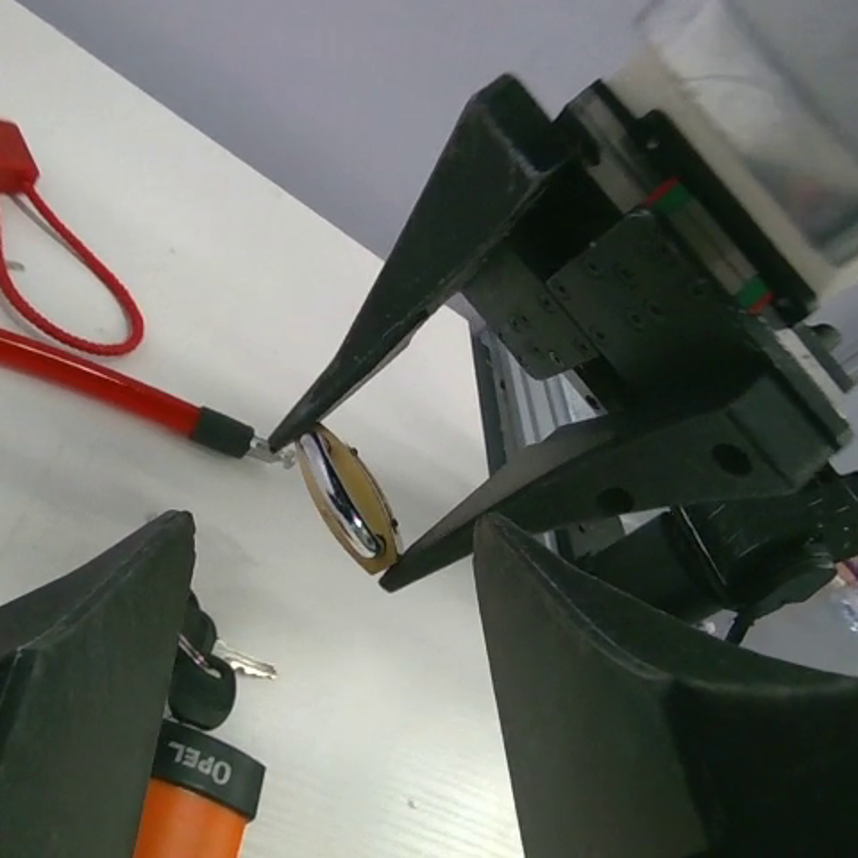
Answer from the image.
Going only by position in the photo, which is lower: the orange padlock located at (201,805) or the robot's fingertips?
The orange padlock located at (201,805)
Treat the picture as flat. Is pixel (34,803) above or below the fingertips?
Below
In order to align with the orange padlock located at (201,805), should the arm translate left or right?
Left
